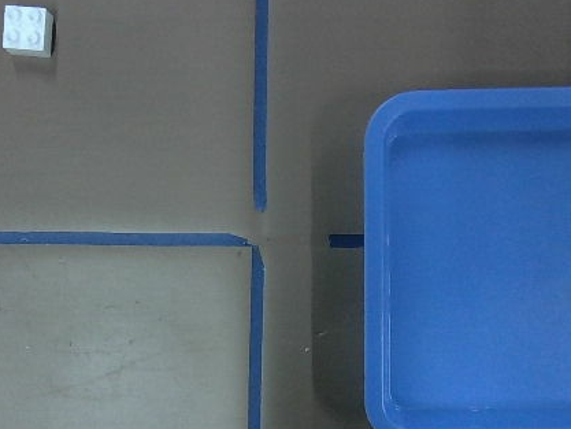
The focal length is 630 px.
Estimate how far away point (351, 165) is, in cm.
49.7
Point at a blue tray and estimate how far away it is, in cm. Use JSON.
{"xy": [508, 196], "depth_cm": 49.3}
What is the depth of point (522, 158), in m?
0.490
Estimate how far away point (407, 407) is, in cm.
50.9
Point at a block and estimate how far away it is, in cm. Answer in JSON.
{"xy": [28, 25], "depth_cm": 47.9}
